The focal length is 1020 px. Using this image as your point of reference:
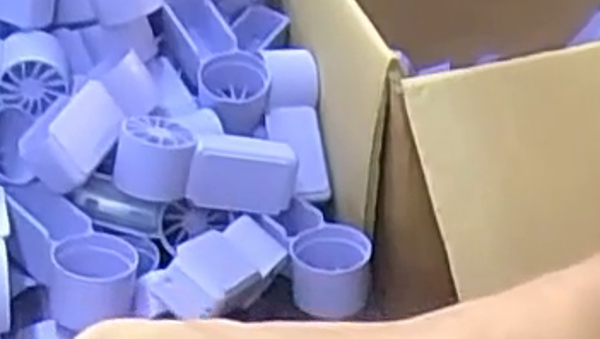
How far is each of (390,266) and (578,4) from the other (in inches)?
27.83

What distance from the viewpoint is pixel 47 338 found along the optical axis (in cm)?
46.5

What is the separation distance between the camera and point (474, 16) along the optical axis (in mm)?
1179

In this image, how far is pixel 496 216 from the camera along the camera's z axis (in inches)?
18.25

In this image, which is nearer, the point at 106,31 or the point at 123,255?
the point at 123,255

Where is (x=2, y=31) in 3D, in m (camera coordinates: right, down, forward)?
(-0.164, -0.076, 0.553)

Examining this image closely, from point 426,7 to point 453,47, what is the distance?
9.5cm

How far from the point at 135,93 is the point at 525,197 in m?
0.202

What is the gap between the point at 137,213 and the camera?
54.3 cm

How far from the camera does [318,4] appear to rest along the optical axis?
1.901ft

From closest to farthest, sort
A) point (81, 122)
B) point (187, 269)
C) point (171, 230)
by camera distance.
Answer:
point (187, 269)
point (81, 122)
point (171, 230)

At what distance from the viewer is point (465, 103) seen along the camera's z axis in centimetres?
46.7

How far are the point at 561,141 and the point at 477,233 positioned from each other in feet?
0.191

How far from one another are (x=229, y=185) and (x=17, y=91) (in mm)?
127

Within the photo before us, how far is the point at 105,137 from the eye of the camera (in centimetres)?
50.5

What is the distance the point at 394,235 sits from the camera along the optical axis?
543mm

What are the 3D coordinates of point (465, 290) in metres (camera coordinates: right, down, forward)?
(0.073, 0.053, 0.458)

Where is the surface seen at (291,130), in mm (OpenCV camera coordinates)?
(-5, -22, 578)

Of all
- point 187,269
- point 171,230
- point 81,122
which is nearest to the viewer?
point 187,269

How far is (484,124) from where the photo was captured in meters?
0.466

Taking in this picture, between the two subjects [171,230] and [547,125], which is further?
[171,230]
